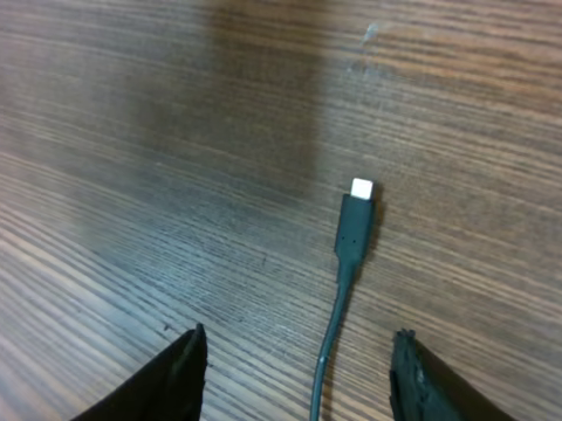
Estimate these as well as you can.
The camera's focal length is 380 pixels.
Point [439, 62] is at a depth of 0.12 meters.
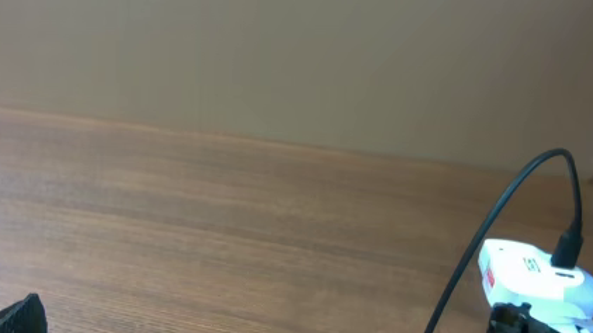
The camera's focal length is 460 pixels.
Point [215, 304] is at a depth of 0.35 meters.
